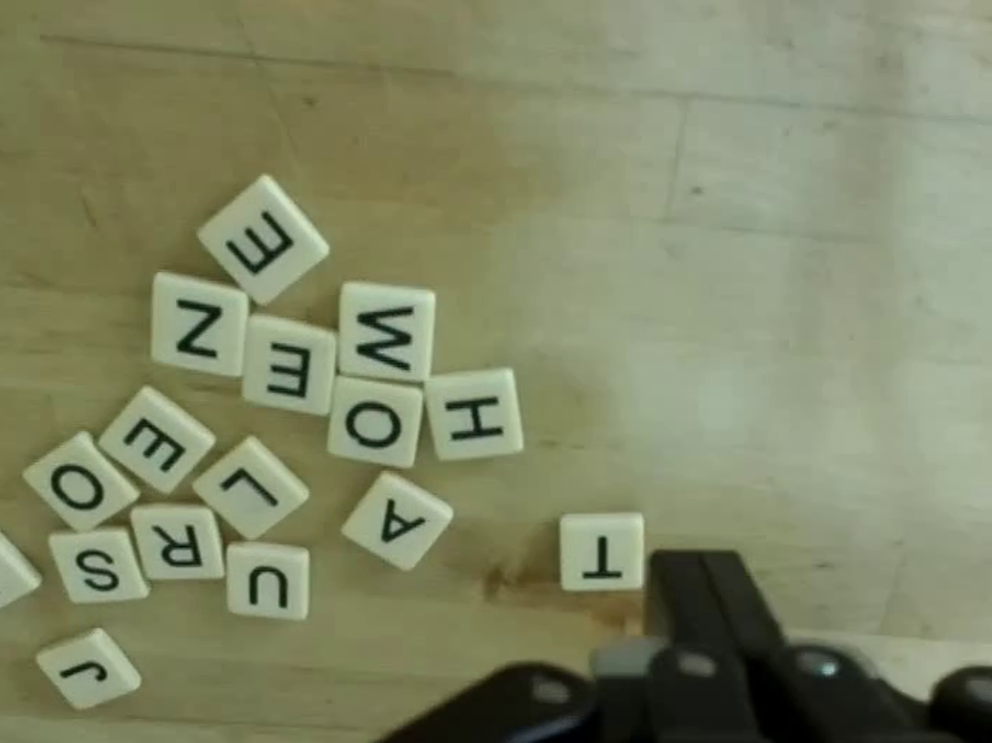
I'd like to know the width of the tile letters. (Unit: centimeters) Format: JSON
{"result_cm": 1.9}

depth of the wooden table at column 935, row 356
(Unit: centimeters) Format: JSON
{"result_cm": 21.2}

